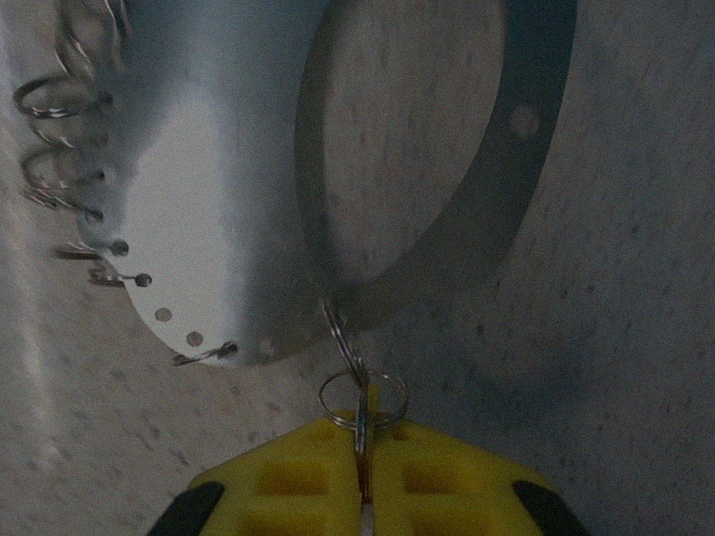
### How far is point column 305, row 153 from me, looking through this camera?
about 0.135m

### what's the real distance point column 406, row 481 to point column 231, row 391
about 0.084m

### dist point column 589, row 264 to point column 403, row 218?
about 0.078m

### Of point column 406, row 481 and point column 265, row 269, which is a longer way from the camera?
point column 265, row 269

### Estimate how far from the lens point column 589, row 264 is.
about 0.167m

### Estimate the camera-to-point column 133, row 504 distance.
about 0.136m

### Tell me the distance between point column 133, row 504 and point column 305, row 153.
about 0.122m

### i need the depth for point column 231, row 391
about 0.139m

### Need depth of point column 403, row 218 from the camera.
about 0.146m

